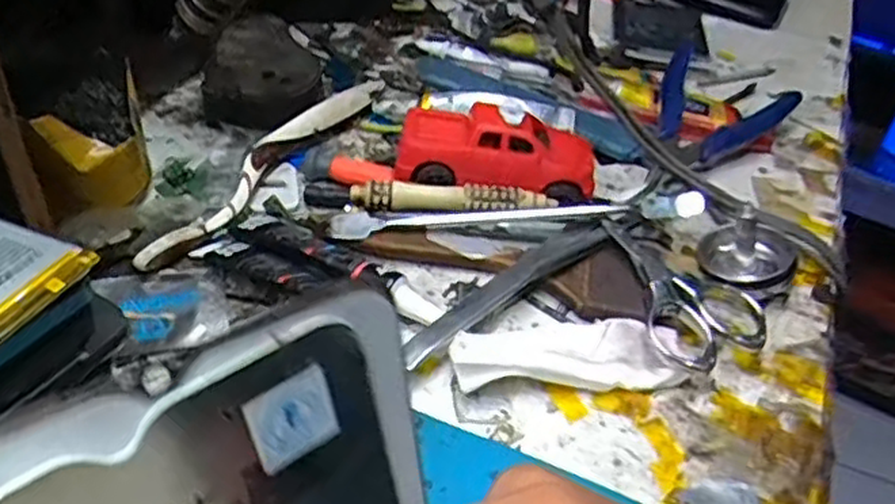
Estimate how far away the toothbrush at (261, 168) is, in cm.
37.8
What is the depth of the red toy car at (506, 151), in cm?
37.4
